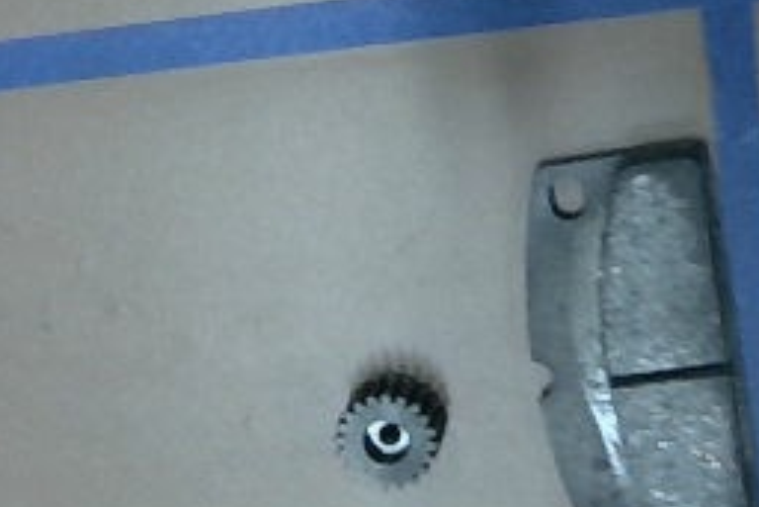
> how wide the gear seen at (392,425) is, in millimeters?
21 mm
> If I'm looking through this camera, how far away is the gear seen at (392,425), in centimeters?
28.7 cm
